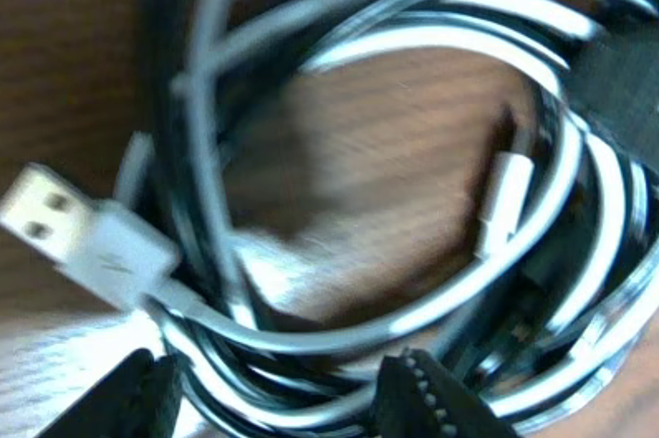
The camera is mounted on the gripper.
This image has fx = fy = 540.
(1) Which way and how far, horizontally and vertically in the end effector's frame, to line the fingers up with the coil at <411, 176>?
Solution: 30 mm to the right, then 22 mm up.
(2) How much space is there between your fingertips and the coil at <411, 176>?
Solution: Roughly 55 mm.
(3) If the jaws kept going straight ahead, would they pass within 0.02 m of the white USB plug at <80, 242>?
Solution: No.
